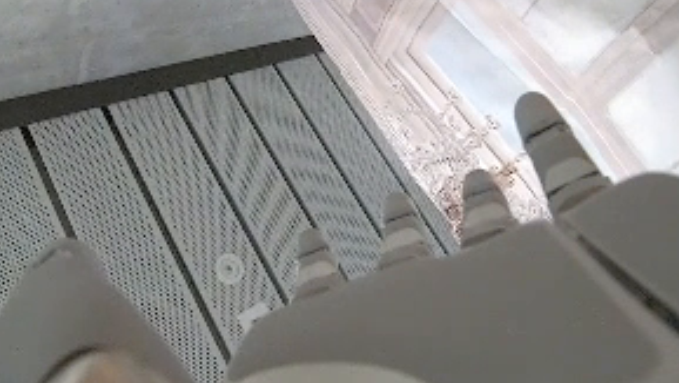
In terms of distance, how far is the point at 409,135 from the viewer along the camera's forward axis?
75.3 centimetres

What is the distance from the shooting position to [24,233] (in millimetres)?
1163

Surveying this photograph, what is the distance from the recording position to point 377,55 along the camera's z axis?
74.0 centimetres

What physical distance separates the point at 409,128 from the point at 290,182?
85.7 cm

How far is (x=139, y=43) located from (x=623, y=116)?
124.7 cm

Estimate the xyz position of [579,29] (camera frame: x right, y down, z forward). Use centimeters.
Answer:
(23.3, -14.7, 50.3)

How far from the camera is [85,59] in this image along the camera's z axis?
4.340ft

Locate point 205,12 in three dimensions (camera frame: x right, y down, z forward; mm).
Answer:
(-384, -472, 1443)

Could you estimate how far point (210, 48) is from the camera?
160.4 cm

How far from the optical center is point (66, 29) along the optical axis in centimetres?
119.7

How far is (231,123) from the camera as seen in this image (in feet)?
5.11

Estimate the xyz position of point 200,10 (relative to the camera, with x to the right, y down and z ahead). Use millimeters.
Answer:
(-392, -472, 1423)

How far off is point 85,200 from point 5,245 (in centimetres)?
18.6

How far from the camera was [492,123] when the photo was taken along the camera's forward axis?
63.5 centimetres

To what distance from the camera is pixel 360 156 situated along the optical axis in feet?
5.69

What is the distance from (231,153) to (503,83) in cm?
104.5

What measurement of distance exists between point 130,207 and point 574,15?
111.1cm

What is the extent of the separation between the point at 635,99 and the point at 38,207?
1.21 metres
